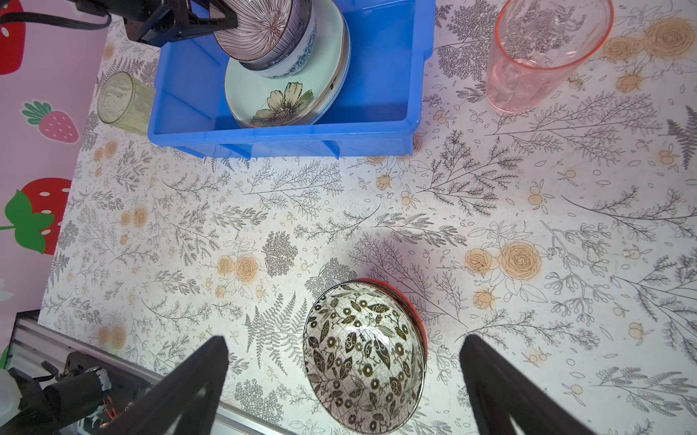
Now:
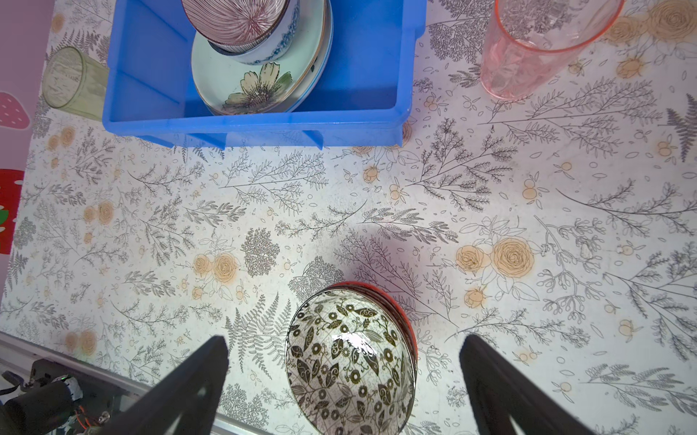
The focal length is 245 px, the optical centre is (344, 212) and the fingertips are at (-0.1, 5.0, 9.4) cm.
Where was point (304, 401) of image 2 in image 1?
[319, 389]
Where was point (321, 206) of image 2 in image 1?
[337, 211]
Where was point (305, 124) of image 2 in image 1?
[325, 135]
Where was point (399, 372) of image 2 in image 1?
[410, 365]
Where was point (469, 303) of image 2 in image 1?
[478, 304]
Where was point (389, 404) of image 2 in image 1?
[400, 394]
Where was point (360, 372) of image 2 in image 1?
[372, 366]
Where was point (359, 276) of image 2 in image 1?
[372, 276]
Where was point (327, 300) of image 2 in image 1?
[342, 294]
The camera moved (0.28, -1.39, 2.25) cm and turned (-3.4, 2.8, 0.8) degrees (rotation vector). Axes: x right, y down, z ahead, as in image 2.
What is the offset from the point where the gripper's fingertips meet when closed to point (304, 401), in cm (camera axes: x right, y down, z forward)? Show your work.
In image 1: (319, 389)
Lens distortion: small
Corrected for the turn = (319, 389) rotated by (3.4, -2.8, -0.8) degrees = (310, 369)
Disparity in y = 369 - 401 = -32 px
Pixels from centre = 369 - 212 = 157 px
Depth = (focal length * move down - pixels from centre * move ahead) / disparity = (245 * (-1.39) - 157 * 2.25) / (-32) = (-340.55 - 353.25) / (-32) = -693.8 / (-32) = 21.7 cm
Right of the camera: about -3.5 cm
Down from the camera: about 15.8 cm
From the fingertips = (right, down, depth) - fingertips = (-3.5, 15.8, 21.7) - (-0.1, 5.0, 9.4) = (-3.4, 10.8, 12.3) cm
Between the fingers? no
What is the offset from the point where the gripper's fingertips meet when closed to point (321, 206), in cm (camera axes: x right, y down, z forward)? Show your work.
In image 1: (337, 211)
Lens distortion: small
Corrected for the turn = (337, 211) rotated by (3.4, -2.8, -0.8) degrees = (325, 197)
Disparity in y = 197 - 206 = -9 px, too small to triangulate
Estimated depth: about 31.8 cm
Right of the camera = (x - centre x) * depth / focal length = (321 - 344) * 31.8 / 245 = -3.0 cm
Down from the camera = (y - centre y) * depth / focal length = (206 - 212) * 31.8 / 245 = -0.8 cm
From the fingertips = (right, down, depth) - fingertips = (-3.0, -0.8, 31.8) - (-0.1, 5.0, 9.4) = (-2.9, -5.8, 22.4) cm
Between the fingers? no
